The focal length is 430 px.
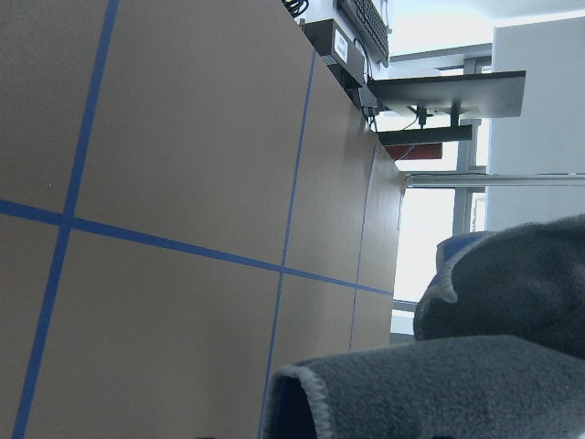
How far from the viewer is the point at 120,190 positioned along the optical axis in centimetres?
40.4

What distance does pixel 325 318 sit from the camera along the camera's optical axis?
889 mm

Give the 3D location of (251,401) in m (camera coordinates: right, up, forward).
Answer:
(-0.062, -0.269, 0.636)

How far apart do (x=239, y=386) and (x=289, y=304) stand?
17.4 centimetres

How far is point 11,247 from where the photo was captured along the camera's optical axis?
31.7 centimetres

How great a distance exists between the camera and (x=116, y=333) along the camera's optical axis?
40.7 centimetres

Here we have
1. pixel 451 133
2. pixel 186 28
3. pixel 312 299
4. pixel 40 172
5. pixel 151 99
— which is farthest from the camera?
pixel 451 133

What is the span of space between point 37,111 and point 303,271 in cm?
52.7

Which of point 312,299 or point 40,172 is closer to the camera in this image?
point 40,172

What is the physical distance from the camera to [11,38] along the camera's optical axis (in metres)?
0.31

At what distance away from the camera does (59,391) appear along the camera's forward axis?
356 mm

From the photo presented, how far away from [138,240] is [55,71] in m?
0.17

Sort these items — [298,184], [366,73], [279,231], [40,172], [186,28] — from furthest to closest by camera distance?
[366,73] → [298,184] → [279,231] → [186,28] → [40,172]

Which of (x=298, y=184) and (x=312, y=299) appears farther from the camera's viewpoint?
(x=312, y=299)

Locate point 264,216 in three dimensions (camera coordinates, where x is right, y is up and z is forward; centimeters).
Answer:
(-4.3, 0.9, 64.5)

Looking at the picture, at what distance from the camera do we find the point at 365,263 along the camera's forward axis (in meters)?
1.11

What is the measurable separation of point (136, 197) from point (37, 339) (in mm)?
154

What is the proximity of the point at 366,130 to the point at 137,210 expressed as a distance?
2.529 feet

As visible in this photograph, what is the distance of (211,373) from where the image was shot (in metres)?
0.55

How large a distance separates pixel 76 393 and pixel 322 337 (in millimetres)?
568

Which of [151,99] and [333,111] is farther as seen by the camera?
[333,111]

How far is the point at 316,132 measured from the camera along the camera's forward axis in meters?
0.80

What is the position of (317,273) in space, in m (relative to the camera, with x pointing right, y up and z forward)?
(0.049, -0.102, 0.838)
